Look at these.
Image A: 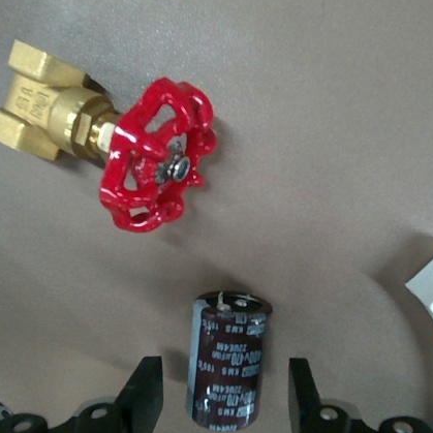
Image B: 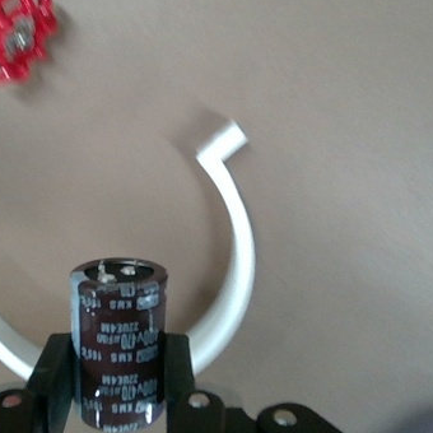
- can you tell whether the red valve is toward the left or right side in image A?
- left
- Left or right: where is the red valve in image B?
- left
